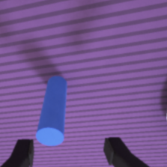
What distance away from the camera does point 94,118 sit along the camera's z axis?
0.741ft

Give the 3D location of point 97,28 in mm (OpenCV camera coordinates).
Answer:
(10, -48, 163)

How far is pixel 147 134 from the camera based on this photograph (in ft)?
0.806

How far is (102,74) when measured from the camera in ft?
0.622

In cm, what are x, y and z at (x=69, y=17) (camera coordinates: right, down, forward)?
(-1.3, -5.7, 15.6)

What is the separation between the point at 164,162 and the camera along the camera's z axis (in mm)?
285

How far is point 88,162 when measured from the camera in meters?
0.282

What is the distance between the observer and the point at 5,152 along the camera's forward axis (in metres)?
0.263

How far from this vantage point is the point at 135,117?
0.744ft

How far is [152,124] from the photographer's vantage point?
0.235 metres

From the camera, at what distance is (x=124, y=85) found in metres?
0.198
